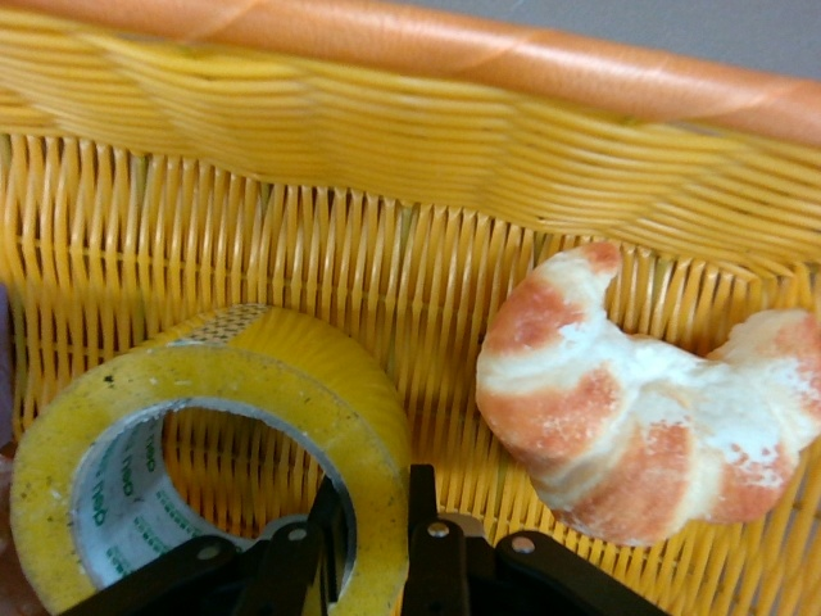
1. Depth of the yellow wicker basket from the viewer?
14 cm
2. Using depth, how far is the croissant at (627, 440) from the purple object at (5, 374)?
21 cm
